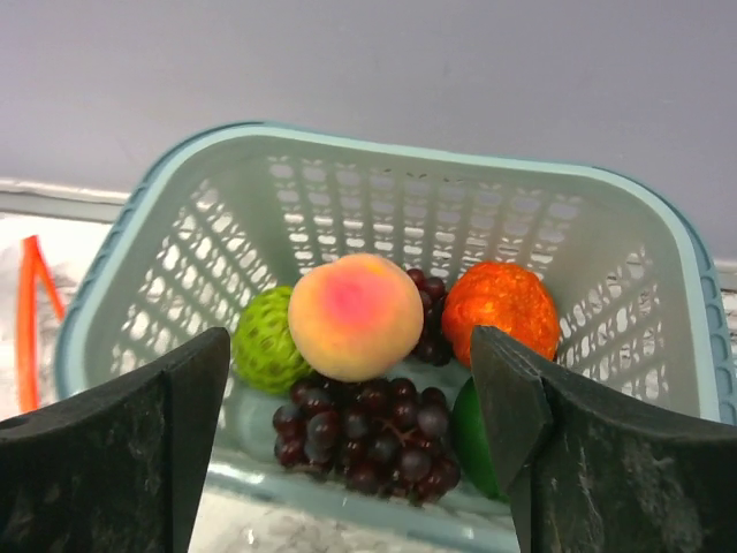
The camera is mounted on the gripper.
how far forward along the tool axis is the peach seen at (357, 316) relative to the finger tips
A. 7 cm B. 13 cm C. 4 cm
=> A
